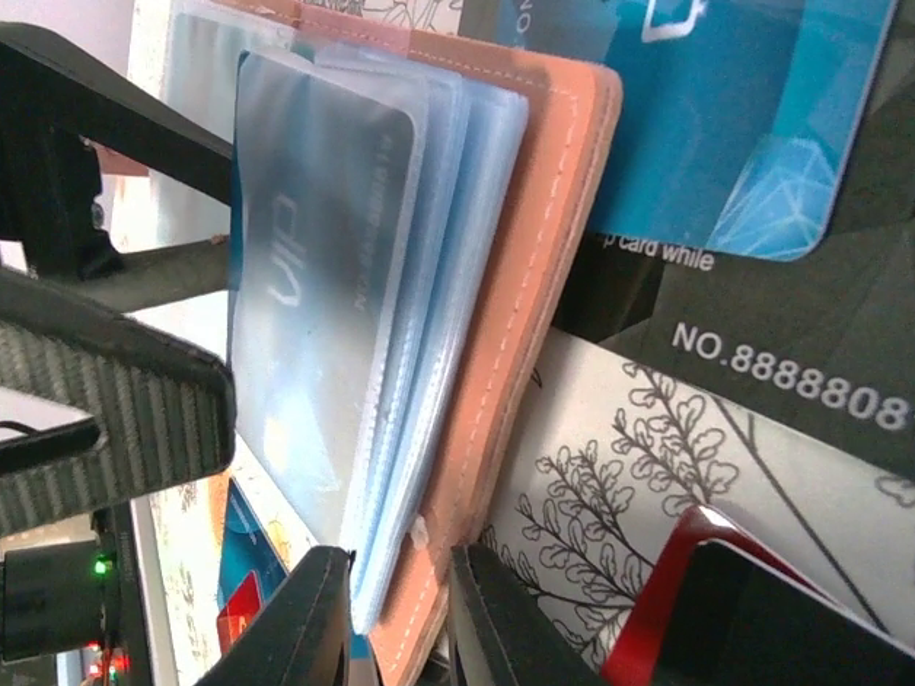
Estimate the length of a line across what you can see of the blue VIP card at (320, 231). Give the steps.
Real size ≈ 8.1 cm
Edge pixels: (297, 514), (333, 78)
Apparent size = √((333 - 297)² + (514 - 78)²) = 437 px
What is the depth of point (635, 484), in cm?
7.4
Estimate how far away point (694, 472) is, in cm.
6.7
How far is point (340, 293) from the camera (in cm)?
10.4
